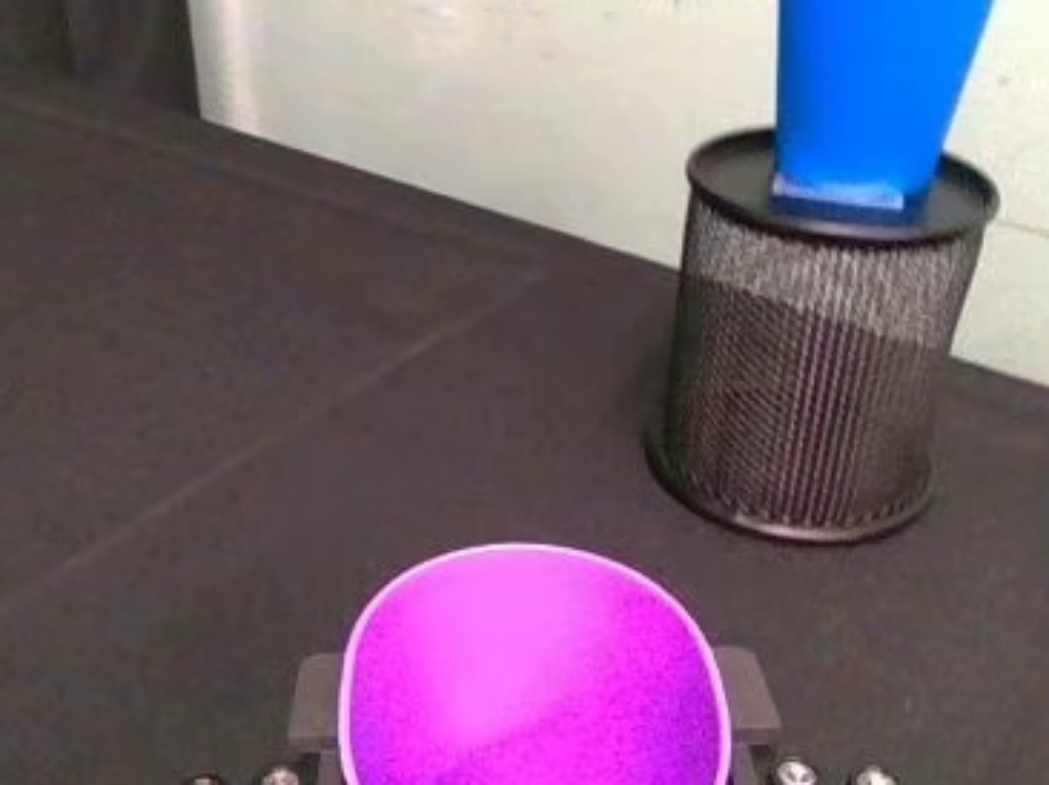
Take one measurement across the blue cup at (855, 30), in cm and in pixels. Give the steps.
Actual size ≈ 4.9 cm
Edges: (780, 26), (978, 39)
Apparent size = √((978 − 780)² + (39 − 26)²) = 198 px
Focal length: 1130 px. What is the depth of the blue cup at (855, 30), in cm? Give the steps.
Depth = focal length × actual size / apparent size = 1130 × 4.9 / 198 = 28.0 cm
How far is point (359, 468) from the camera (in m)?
0.359
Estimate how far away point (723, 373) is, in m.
0.320
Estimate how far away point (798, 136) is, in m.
0.314
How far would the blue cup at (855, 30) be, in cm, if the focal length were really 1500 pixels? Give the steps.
Depth = focal length × actual size / apparent size = 1500 × 4.9 / 198 = 37.1 cm
